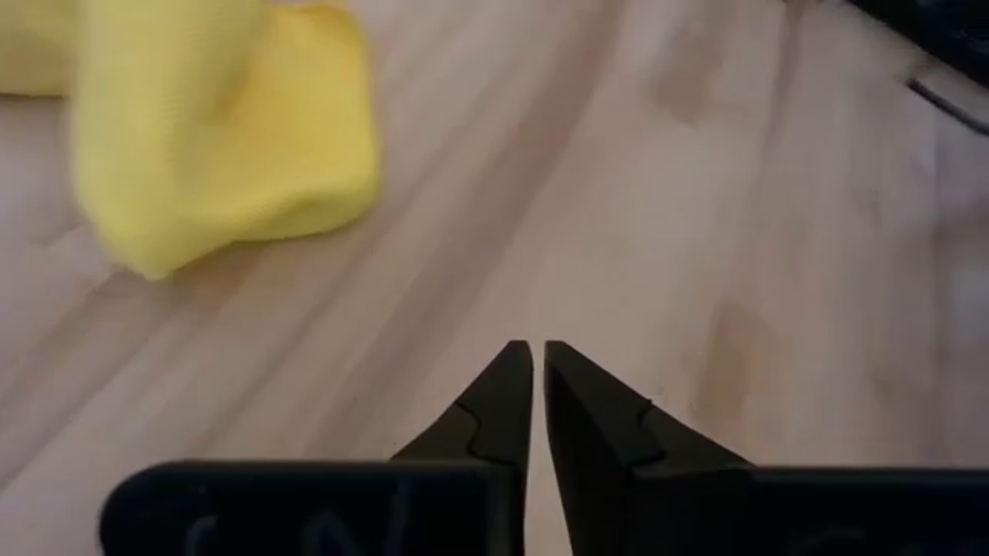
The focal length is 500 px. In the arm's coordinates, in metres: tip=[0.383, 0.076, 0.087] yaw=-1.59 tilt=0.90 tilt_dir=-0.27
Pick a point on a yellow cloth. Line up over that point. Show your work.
Yellow cloth: at (224, 139)
Going straight down, the gripper lands at: (454, 451)
Error right in the picture ≈ -0.097 m
Error up in the picture ≈ 0.096 m
Picture right, in the arm's axes = (cos(yaw), sin(yaw)) = (cos(-1.59), sin(-1.59)) = (-0.019, -1.000)
Picture up, in the arm's axes = (-sin(yaw), cos(yaw)) = (1.000, -0.019)
Move = error right × picture right + error up × picture up = -0.097 × (-0.019, -1.000) + 0.096 × (1.000, -0.019) = (0.098, 0.095) m
Target = tip + move = (0.383, 0.076) + (0.098, 0.095) = (0.481, 0.171) m
Distance to move = √(0.098² + 0.095²) = 0.136 m
Lined up before the move (within 0.02 m)? 0.136 ≥ 0.02, so no
